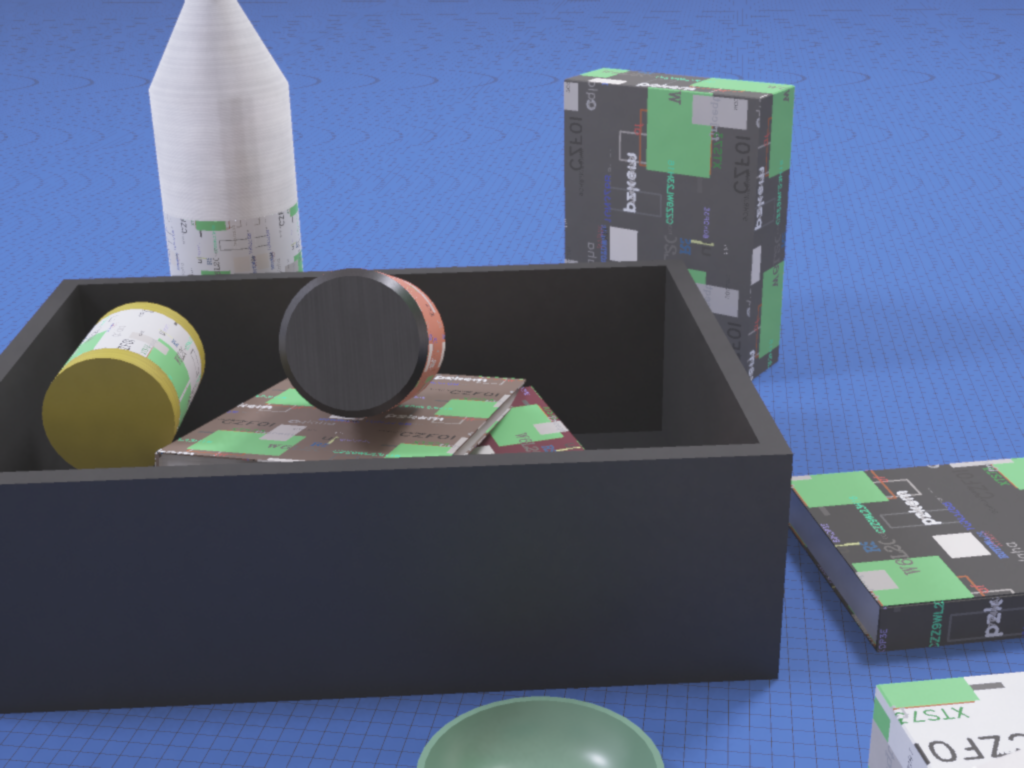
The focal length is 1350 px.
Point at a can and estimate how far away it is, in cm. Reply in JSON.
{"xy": [360, 342], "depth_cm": 66.1}
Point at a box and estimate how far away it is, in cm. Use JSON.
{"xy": [685, 188], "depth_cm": 97.3}
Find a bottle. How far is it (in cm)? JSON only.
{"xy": [124, 389], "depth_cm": 67.3}
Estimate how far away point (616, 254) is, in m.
1.026
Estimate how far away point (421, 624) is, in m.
0.632
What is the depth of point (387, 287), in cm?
66.0
